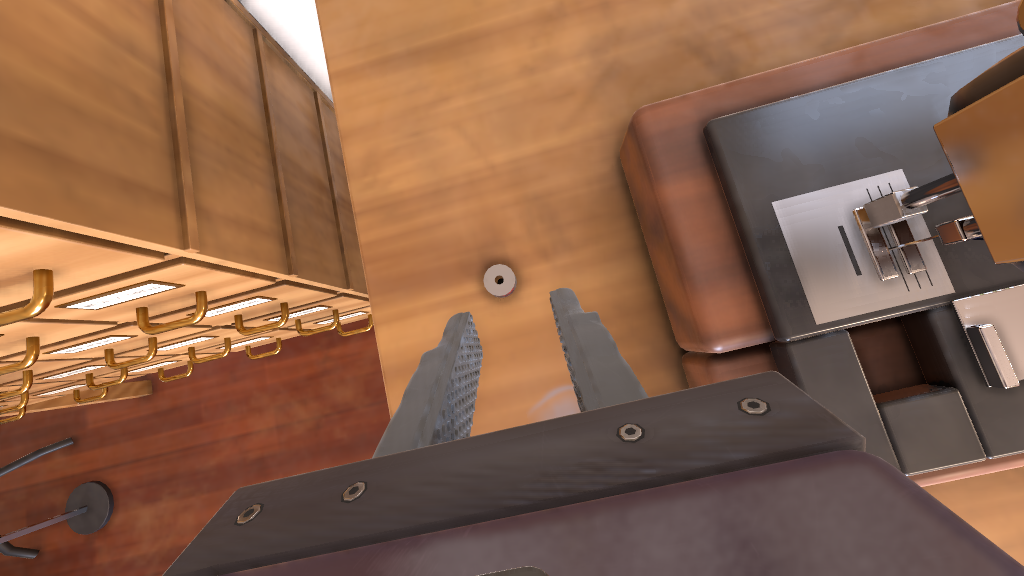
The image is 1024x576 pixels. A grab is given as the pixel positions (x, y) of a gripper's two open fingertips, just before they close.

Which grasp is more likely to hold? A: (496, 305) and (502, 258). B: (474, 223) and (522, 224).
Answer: A

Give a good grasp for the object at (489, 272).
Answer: [[476, 302], [523, 259]]

